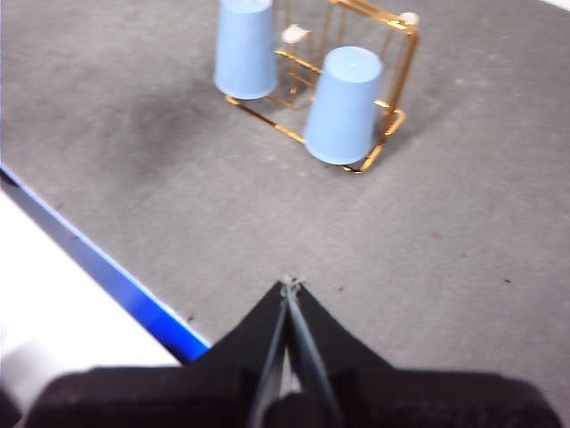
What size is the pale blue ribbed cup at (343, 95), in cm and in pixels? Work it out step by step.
True span ≈ 12.5 cm
Endpoints: (335, 164), (349, 47)
Span in the image = √((349 - 335)² + (164 - 47)²) = 118 px
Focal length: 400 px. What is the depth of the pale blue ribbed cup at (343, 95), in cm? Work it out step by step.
Distance = focal length × true span / span in the image = 400 × 12.5 / 118 = 42.4 cm
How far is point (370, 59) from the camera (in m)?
0.401
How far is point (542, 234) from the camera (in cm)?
47.6
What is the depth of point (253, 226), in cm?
47.5
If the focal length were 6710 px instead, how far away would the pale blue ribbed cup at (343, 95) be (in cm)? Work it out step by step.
Distance = focal length × true span / span in the image = 6710 × 12.5 / 118 = 710.8 cm
